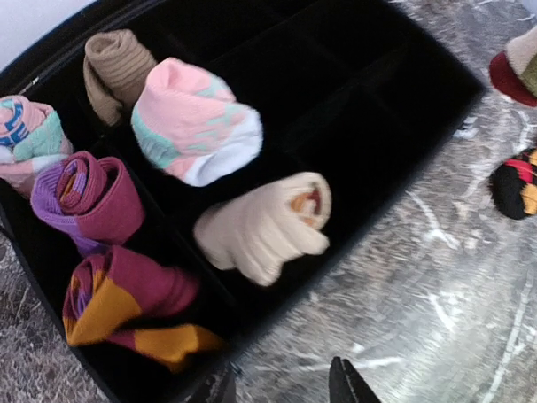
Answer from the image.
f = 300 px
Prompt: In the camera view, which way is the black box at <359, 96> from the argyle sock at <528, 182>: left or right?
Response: left

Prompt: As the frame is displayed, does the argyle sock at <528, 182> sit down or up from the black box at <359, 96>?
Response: down

